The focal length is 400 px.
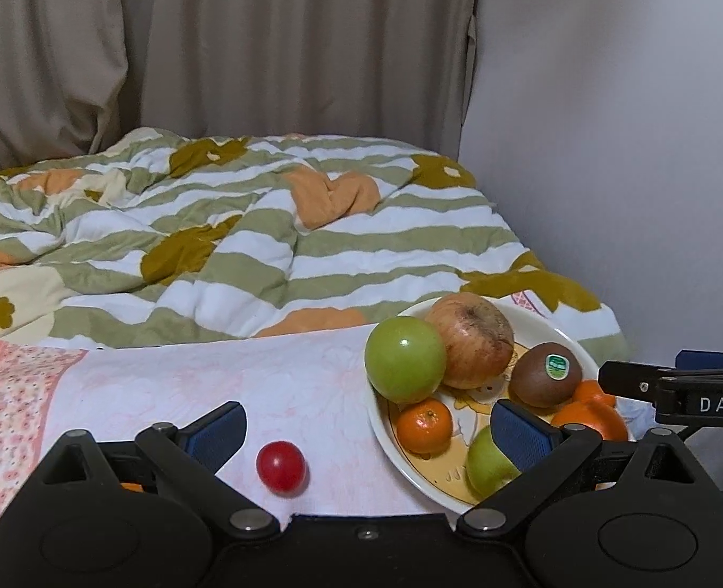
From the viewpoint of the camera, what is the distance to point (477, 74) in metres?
1.113

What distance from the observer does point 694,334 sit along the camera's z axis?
1.785 ft

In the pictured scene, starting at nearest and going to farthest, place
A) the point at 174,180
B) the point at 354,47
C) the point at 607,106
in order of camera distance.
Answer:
the point at 607,106, the point at 174,180, the point at 354,47

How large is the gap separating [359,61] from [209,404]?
4.059 feet

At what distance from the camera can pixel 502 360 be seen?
263 millimetres

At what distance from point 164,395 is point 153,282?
42.5 centimetres

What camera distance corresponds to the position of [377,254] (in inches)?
29.55

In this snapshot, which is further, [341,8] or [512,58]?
[341,8]

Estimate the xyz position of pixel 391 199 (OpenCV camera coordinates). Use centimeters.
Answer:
(6.8, -21.7, 89.3)

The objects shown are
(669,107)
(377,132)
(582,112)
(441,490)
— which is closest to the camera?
(441,490)

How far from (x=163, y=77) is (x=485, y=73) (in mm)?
1010

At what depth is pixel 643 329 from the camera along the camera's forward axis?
26.35 inches

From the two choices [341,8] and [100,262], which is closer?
[100,262]

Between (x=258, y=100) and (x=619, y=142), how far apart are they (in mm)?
1078

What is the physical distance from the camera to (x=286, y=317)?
1.901ft

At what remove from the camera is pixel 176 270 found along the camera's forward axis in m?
0.638

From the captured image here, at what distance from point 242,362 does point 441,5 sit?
1.300m

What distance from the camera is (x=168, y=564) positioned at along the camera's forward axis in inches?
1.73

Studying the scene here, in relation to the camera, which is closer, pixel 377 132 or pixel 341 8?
pixel 341 8

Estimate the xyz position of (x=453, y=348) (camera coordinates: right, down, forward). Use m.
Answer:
(0.062, 0.037, 0.262)

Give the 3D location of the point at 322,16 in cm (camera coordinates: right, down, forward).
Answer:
(-12.7, -87.7, 103.1)

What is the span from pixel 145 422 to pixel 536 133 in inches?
41.14

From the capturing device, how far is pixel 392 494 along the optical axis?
234 millimetres
